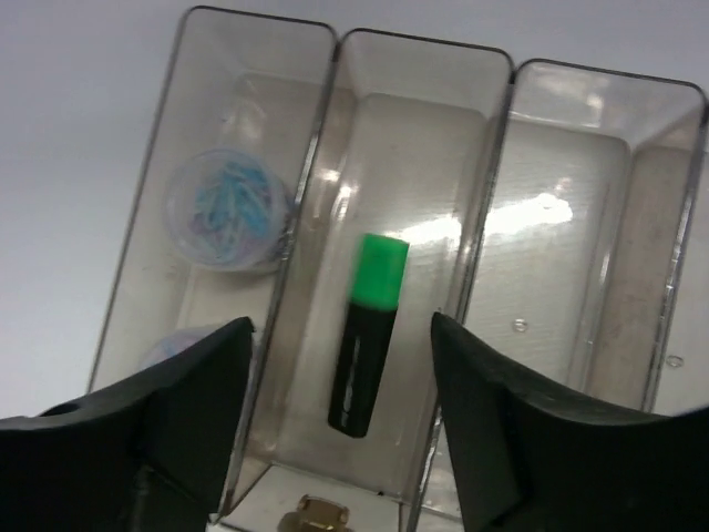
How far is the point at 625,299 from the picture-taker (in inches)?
8.88

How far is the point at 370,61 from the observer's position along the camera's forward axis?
0.716ft

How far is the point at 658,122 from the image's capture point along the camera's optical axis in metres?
0.209

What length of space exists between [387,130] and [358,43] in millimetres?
58

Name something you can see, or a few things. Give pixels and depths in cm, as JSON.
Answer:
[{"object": "green-capped marker", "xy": [369, 333], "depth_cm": 22.4}, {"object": "containers", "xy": [506, 70], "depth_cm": 19.1}]

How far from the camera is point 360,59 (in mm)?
216

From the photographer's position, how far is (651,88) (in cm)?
18.5

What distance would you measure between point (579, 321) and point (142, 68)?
0.989ft

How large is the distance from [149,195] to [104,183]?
6.0cm

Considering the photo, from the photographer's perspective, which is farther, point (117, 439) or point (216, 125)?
point (216, 125)

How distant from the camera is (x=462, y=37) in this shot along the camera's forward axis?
25.1 cm

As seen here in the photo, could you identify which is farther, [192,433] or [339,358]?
[339,358]

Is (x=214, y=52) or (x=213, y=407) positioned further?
(x=214, y=52)

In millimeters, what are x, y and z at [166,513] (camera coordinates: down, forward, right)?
(47, 83, -37)

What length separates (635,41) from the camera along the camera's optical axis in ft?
0.784

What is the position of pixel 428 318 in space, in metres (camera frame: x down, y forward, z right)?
(0.027, 0.241, 0.039)

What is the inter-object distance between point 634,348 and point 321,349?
0.160 metres

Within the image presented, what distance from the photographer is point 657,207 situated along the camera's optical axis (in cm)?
22.6
